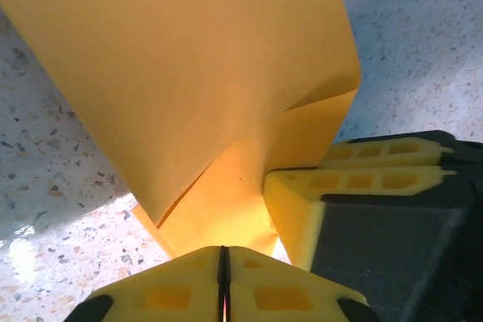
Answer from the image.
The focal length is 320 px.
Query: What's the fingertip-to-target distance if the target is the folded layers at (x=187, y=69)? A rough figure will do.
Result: 6 centimetres away.
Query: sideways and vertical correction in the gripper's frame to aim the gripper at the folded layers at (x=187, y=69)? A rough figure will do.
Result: It's 1 centimetre left and 5 centimetres up in the gripper's frame.
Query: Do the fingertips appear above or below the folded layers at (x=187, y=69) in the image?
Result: The fingertips appear below the folded layers at (x=187, y=69) in the image.
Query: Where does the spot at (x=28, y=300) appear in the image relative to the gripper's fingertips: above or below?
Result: The spot at (x=28, y=300) appears below the gripper's fingertips in the image.
